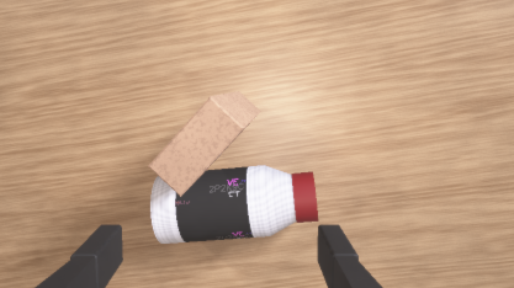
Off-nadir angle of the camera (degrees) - 10 deg
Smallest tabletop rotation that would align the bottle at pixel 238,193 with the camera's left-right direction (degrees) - 6 deg
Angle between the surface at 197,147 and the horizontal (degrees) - 0 deg
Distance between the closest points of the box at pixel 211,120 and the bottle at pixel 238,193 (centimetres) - 0.5 centimeters
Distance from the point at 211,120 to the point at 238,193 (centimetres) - 7.4 centimeters
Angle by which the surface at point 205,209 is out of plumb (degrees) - 81 deg
